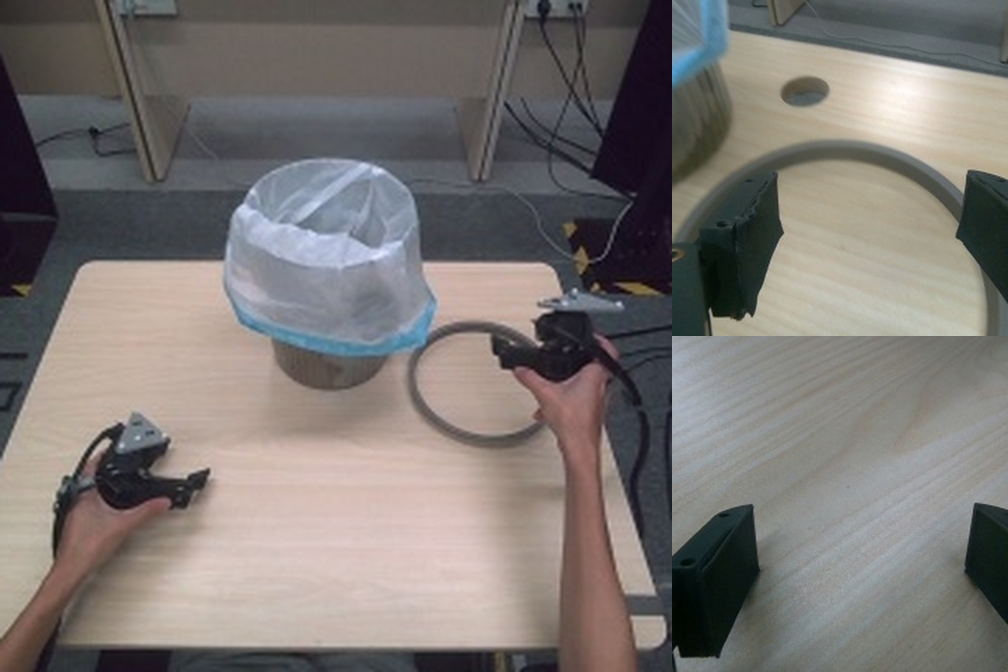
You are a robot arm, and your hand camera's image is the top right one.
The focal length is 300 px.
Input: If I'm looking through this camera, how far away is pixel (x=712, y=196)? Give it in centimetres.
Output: 23.0 centimetres.
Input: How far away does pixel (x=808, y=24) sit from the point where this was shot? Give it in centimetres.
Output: 166.3 centimetres.
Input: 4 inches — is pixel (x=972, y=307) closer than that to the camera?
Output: Nope.
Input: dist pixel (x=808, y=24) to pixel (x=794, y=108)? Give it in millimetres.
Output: 1555 millimetres.
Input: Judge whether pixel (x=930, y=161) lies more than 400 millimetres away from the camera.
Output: Nope.
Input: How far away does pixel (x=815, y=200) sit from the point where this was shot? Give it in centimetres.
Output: 23.0 centimetres.
